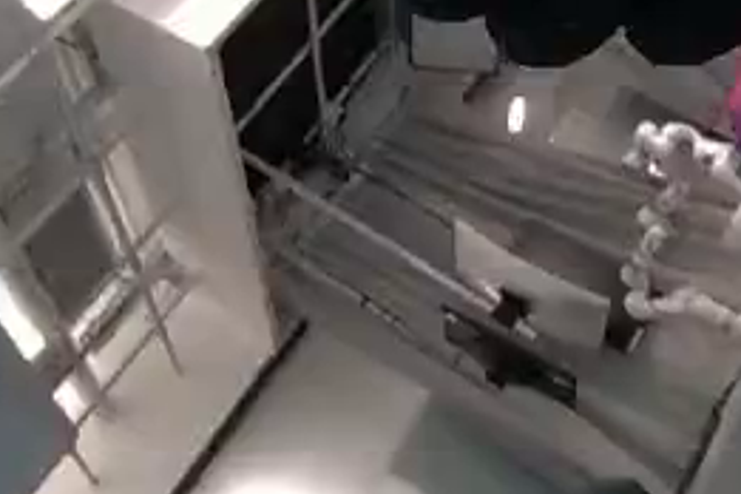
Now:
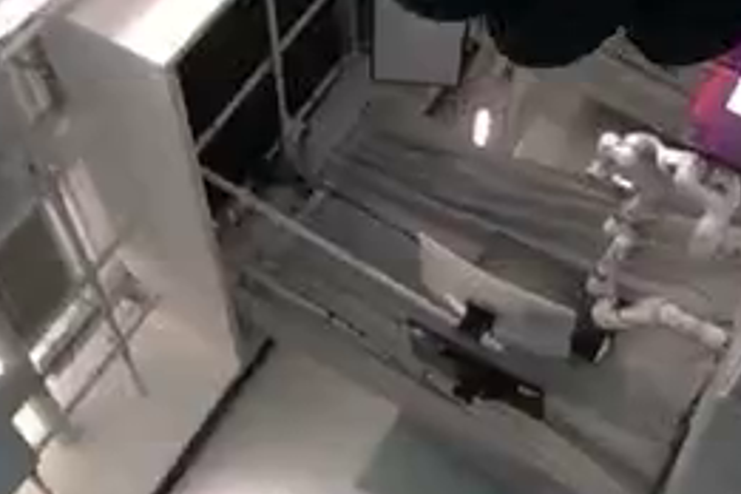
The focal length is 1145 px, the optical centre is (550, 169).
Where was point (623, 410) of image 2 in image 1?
[653, 399]
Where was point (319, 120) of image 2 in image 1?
[356, 105]
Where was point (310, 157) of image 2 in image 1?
[348, 141]
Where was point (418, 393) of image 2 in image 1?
[450, 378]
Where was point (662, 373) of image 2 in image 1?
[694, 364]
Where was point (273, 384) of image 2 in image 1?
[307, 366]
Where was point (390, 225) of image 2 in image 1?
[425, 211]
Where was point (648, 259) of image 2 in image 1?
[682, 250]
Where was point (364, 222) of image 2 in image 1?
[400, 207]
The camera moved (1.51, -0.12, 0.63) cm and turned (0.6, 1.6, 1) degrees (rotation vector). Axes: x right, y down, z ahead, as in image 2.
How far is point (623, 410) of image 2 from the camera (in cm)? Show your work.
Same point in image 1: (653, 399)
Lens distortion: small
Without the rotation = (653, 399) rotated by (-0.6, -1.6, -1) degrees = (625, 409)
Disparity in x = 625 - 623 = 2 px, too small to triangulate
Depth by eye ≈ 468.6 cm
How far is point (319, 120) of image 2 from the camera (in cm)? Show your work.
Same point in image 1: (356, 105)
Lens distortion: small
Without the rotation = (356, 105) rotated by (-0.6, -1.6, -1) degrees = (322, 120)
Disparity in x = 322 - 319 = 3 px, too small to triangulate
Depth by eye ≈ 538.6 cm
